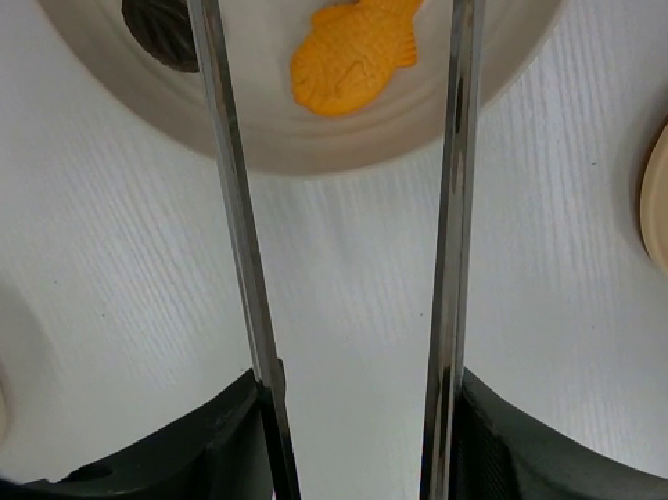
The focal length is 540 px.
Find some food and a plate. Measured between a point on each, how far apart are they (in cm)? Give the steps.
Food: at (355, 46), depth ≈ 19.6 cm
Plate: at (269, 4), depth ≈ 20.2 cm
Offset across the image ≈ 3.8 cm
Depth offset = 20.2 − 19.6 = 0.6 cm
Total distance = √(offset across the image² + depth offset²) = √(3.8² + 0.6²) = 3.8 cm
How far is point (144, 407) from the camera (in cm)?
28.4
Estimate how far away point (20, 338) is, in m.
0.267
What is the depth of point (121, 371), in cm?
27.5
